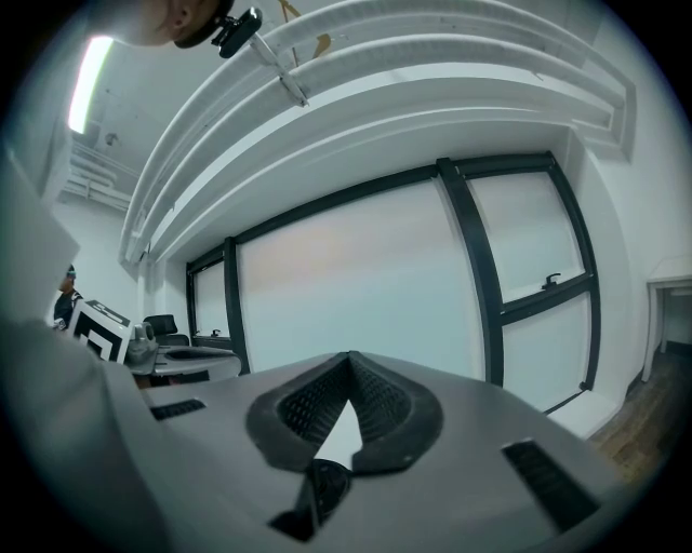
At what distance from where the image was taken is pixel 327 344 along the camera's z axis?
1.010m

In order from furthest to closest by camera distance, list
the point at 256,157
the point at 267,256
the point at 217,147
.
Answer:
the point at 267,256, the point at 256,157, the point at 217,147

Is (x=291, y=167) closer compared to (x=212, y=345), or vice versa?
(x=291, y=167)

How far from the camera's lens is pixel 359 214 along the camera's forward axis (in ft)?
3.308

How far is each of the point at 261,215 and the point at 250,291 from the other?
0.630m

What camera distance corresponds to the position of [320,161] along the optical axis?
2.459 ft

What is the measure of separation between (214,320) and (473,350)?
216.5 cm

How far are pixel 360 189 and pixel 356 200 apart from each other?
7.6cm

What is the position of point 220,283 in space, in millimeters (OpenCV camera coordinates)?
(-1272, 72, 1374)

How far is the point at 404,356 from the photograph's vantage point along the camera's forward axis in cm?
85.2

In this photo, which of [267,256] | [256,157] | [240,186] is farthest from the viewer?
[267,256]

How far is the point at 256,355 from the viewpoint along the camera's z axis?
3.933 feet

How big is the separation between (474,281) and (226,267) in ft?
6.083

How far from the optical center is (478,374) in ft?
2.312

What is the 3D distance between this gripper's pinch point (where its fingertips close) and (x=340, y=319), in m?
0.914

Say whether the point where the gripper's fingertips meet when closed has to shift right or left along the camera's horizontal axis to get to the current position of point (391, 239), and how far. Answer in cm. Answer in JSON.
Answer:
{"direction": "right", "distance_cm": 26.0}

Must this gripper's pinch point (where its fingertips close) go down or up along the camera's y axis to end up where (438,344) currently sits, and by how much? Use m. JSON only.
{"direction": "down", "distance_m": 0.322}

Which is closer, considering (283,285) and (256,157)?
(256,157)

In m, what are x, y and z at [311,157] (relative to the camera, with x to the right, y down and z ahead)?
(-0.191, -0.618, 0.728)

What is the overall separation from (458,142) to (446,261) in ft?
2.231

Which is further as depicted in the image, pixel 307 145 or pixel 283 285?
pixel 283 285

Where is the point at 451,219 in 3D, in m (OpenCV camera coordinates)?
(0.588, -0.324, 0.823)

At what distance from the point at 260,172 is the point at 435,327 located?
143.3 centimetres

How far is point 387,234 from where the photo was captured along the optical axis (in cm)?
94.0

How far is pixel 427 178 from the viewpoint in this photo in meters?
0.873

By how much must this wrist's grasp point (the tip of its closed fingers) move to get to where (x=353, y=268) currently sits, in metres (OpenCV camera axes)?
(0.033, -0.101, 0.886)

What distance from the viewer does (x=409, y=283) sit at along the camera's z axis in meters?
0.881
